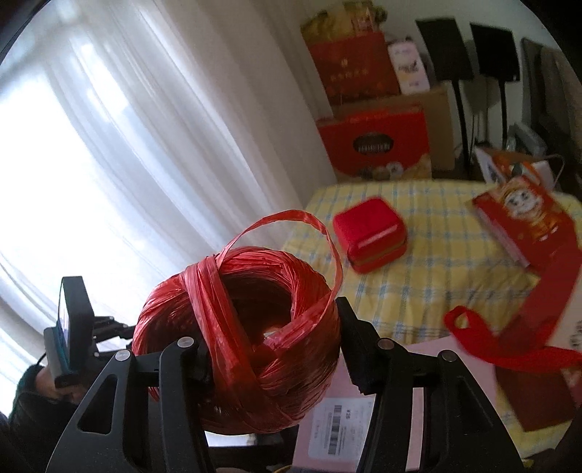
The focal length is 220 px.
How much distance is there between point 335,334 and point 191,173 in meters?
0.430

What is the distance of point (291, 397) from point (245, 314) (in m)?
0.054

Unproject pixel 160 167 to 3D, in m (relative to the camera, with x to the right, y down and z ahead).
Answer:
(-0.238, -0.139, 0.362)

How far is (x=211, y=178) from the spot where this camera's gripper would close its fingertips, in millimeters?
401

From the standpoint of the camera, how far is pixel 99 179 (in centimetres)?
27.8

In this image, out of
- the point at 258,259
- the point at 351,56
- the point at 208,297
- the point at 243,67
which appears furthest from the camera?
the point at 351,56

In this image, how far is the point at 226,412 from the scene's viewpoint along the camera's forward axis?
64 mm

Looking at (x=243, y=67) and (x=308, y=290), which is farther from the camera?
(x=243, y=67)

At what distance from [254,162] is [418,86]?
55.0 centimetres

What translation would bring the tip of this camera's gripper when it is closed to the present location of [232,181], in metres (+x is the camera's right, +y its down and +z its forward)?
(-0.122, -0.174, 0.361)

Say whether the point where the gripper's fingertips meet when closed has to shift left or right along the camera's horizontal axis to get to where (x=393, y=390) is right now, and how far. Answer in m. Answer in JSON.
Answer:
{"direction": "right", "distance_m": 0.031}

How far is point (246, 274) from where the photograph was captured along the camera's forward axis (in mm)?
108

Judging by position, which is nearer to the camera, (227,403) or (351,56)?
(227,403)

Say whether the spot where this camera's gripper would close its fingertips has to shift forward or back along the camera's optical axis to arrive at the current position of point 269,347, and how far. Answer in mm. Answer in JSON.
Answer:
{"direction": "back", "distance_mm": 54}

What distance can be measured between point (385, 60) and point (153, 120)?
2.092 feet

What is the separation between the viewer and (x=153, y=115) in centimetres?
31.0

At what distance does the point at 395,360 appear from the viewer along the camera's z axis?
0.063 m

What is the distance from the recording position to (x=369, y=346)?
2.90 inches

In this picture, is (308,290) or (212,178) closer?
(308,290)

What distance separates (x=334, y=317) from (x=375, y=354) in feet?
0.079

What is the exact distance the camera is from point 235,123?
1.364 ft

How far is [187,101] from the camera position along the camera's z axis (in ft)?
1.112

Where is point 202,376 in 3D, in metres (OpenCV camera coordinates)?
(-0.029, 0.046, 0.063)

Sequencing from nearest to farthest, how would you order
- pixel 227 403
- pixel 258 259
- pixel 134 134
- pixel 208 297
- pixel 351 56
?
1. pixel 227 403
2. pixel 208 297
3. pixel 258 259
4. pixel 134 134
5. pixel 351 56

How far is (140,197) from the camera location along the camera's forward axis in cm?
35.3

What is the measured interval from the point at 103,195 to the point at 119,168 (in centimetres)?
5.7

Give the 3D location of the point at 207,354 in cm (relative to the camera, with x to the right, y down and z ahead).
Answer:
(-3.0, 4.3, 7.3)
